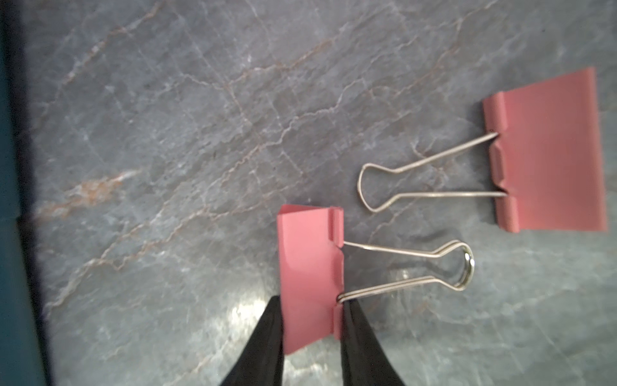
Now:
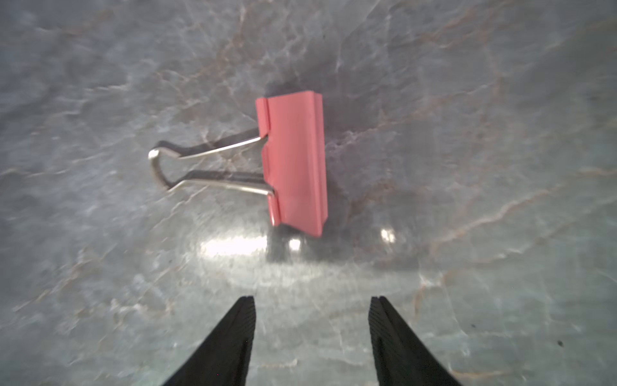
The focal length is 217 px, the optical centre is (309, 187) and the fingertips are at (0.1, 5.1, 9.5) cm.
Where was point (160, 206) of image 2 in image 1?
[358, 232]
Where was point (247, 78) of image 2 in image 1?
[463, 81]
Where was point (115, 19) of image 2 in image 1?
[331, 48]
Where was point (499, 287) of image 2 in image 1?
out of view
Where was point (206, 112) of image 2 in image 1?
[417, 121]
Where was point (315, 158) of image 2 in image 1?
[597, 140]
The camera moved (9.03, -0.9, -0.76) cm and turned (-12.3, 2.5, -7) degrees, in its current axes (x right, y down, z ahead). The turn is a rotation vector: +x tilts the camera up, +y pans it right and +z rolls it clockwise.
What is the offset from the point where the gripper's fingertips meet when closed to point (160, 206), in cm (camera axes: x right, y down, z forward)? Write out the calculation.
In image 1: (358, 232)
Lens distortion: small
Corrected for the turn = (358, 232) rotated by (12.3, -2.5, 7) degrees = (344, 190)
Parallax in x = 344 - 160 = 184 px
Pixels from centre = 344 - 309 = 35 px
Depth = (focal length * move right - pixels from centre * move ahead) / parallax = (217 * 9.03 - 35 * (-0.76)) / 184 = (1959.51 - (-26.6)) / 184 = 1986.11 / 184 = 10.8 cm
Right of the camera = (x - centre x) * depth / focal length = (160 - 309) * 10.8 / 217 = -7.4 cm
Down from the camera = (y - centre y) * depth / focal length = (206 - 187) * 10.8 / 217 = 0.9 cm
From the fingertips = (right, down, depth) - fingertips = (-7.4, 0.9, 10.8) - (0.1, 5.1, 9.5) = (-7.5, -4.2, 1.3) cm
Is that point where the fingertips would close? no
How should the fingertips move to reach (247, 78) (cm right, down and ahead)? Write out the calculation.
In image 1: (463, 81)
Lens distortion: small
Corrected for the turn = (463, 81) rotated by (12.3, -2.5, 7) degrees = (484, 43)
Parallax in x = 484 - 247 = 237 px
Pixels from centre = 484 - 309 = 175 px
Depth = (focal length * move right - pixels from centre * move ahead) / parallax = (217 * 9.03 - 175 * (-0.76)) / 237 = (1959.51 - (-133)) / 237 = 2092.51 / 237 = 8.8 cm
Right of the camera ~ -2.5 cm
Down from the camera ~ -4.1 cm
From the fingertips = (right, down, depth) - fingertips = (-2.5, -4.1, 8.8) - (0.1, 5.1, 9.5) = (-2.6, -9.2, -0.7) cm
Is that point where the fingertips would close? no
